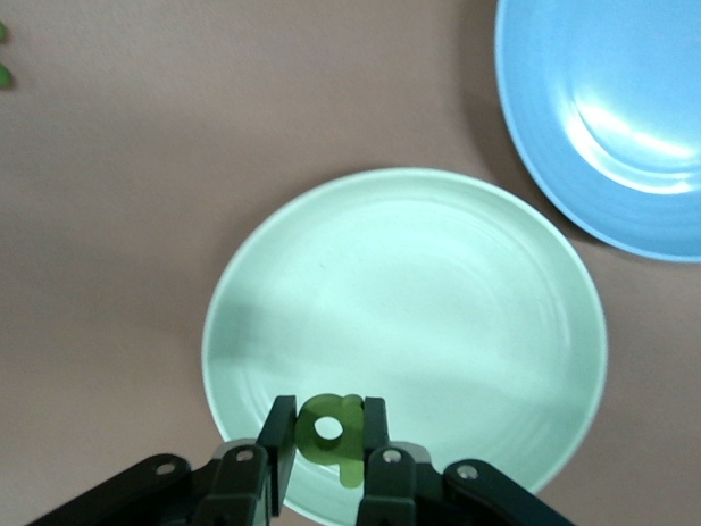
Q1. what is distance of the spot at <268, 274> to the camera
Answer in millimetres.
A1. 216 mm

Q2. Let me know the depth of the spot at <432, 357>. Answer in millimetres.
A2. 235 mm

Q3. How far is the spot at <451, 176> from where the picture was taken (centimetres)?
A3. 18.9 cm

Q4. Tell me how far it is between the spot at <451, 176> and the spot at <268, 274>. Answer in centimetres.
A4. 9.8 cm

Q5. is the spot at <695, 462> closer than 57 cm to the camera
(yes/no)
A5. Yes

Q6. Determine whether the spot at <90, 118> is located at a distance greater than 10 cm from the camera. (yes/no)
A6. Yes

